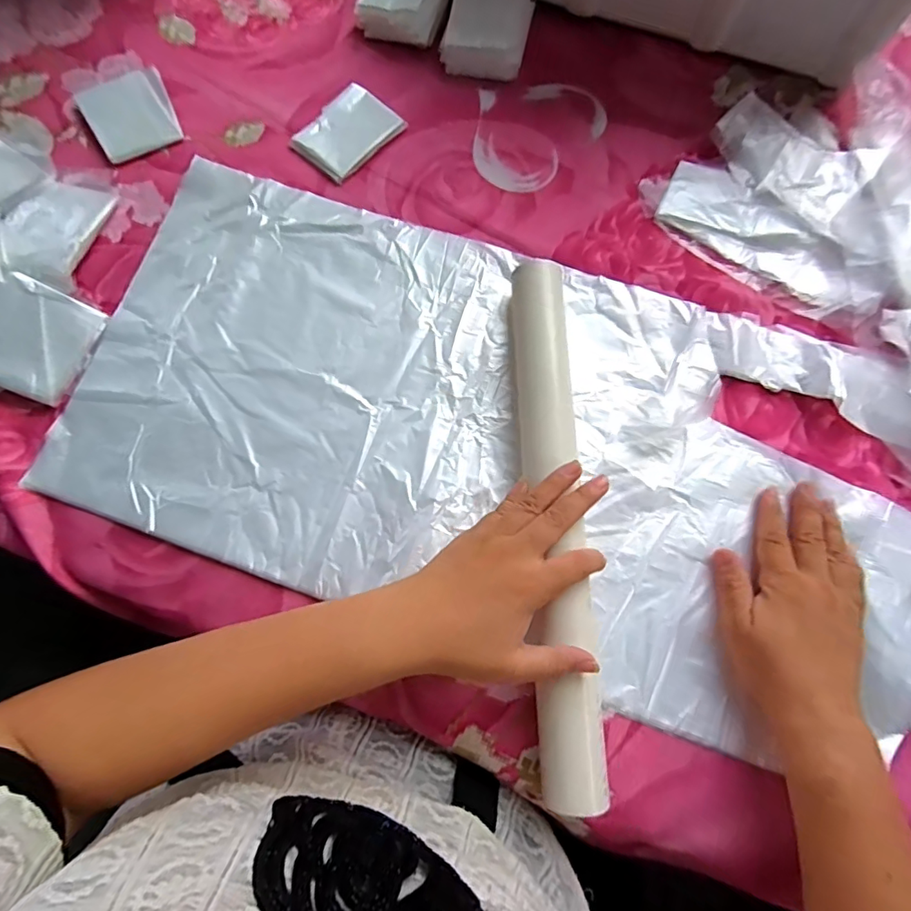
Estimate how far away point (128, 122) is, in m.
0.435
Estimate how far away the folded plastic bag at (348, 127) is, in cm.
43.8
